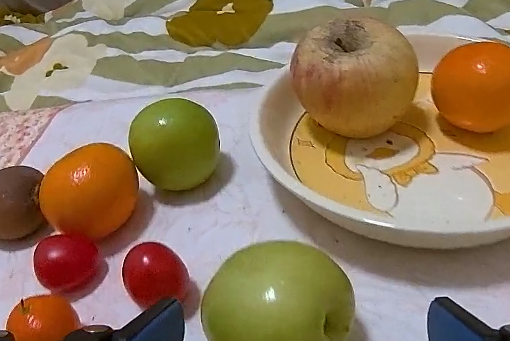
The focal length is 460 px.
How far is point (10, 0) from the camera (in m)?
1.319
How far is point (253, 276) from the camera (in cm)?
15.3
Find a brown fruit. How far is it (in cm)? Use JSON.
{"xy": [5, 211], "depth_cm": 23.1}
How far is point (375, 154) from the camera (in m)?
0.260
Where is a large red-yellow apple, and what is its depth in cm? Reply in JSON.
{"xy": [352, 69], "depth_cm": 23.0}
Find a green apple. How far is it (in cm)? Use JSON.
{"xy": [276, 312], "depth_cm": 14.5}
